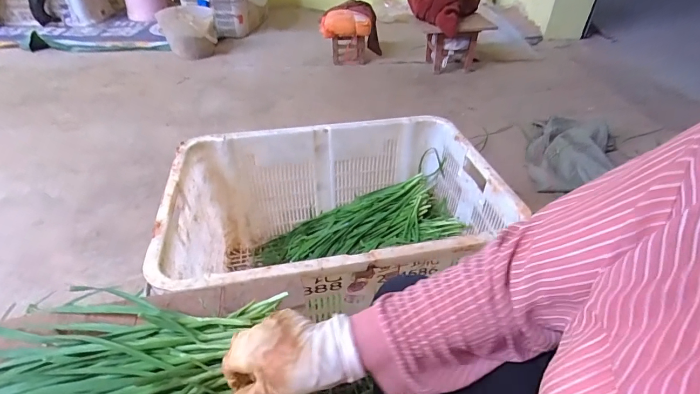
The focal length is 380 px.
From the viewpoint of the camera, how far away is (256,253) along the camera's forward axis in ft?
3.634

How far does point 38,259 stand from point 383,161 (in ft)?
3.337

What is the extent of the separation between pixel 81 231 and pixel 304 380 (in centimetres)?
113.5

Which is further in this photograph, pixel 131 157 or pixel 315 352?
pixel 131 157

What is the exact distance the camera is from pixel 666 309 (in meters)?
0.196

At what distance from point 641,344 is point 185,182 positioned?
83.7 cm

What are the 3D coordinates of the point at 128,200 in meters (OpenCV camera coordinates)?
(-0.759, 0.012, 1.315)

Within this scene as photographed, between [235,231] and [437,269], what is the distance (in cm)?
63.1

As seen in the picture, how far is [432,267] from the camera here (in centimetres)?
69.1

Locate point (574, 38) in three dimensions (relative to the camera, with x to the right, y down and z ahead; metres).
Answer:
(1.421, -1.003, 2.404)

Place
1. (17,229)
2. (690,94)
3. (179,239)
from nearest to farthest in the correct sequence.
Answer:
1. (179,239)
2. (17,229)
3. (690,94)

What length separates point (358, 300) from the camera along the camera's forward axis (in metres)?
0.708

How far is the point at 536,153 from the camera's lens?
1.472 meters

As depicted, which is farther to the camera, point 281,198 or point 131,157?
point 131,157

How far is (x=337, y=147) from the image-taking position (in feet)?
3.300

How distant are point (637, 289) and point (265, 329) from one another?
0.305 meters

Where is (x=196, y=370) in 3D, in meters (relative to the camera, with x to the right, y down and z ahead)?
(-0.168, 0.189, 0.415)

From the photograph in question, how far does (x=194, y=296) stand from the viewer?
562mm

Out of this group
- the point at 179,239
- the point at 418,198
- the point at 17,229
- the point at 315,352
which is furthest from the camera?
the point at 17,229

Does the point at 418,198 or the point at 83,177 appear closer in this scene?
the point at 418,198

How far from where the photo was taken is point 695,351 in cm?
18.0

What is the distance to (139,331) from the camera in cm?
45.7

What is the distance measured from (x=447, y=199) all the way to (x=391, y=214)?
16.1 cm
